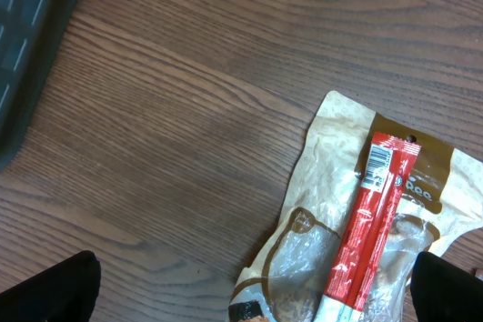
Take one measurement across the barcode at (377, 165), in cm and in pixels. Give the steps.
Physical size ≈ 3.1 cm
Edges: (372, 189), (382, 148)
Size in the image = √((382 − 372)² + (189 − 148)²) = 42 px
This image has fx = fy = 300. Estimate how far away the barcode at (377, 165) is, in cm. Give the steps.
Depth = focal length × physical size / size in the image = 300 × 3.1 / 42 = 22.1 cm
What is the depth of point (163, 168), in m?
0.26
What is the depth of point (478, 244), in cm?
24.3
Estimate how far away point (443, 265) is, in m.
0.08
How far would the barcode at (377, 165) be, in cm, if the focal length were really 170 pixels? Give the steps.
Depth = focal length × physical size / size in the image = 170 × 3.1 / 42 = 12.5 cm
